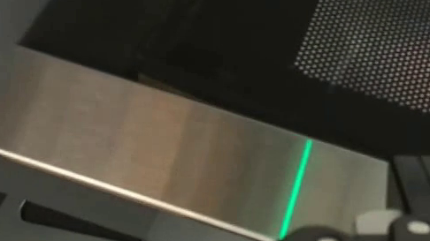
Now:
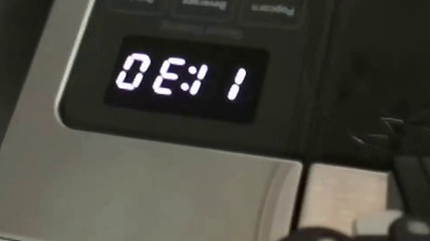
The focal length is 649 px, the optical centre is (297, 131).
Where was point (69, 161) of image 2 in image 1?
[19, 240]
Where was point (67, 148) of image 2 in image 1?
[20, 233]
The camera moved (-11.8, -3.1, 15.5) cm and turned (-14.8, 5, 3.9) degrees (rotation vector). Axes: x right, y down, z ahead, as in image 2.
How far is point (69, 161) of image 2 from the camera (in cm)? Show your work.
In image 1: (19, 240)
Lens distortion: small
With the camera's turn undone = (19, 240) rotated by (14.8, -5, -3.9) degrees = (-44, 93)
Parallax in x = -44 - 69 = -113 px
Pixels from centre = -44 - 297 = -341 px
Depth = (focal length × move right - pixels from centre × move ahead) / parallax = (649 × (-11.8) - (-341) × 15.5) / (-113) = (-7658.2 - (-5285.5)) / (-113) = -2372.7 / (-113) = 21.0 cm
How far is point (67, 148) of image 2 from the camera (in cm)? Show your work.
In image 1: (20, 233)
Lens distortion: small
With the camera's turn undone = (20, 233) rotated by (14.8, -5, -3.9) degrees = (-44, 86)
Parallax in x = -44 - 67 = -111 px
Pixels from centre = -44 - 297 = -341 px
Depth = (focal length × move right - pixels from centre × move ahead) / parallax = (649 × (-11.8) - (-341) × 15.5) / (-111) = (-7658.2 - (-5285.5)) / (-111) = -2372.7 / (-111) = 21.4 cm
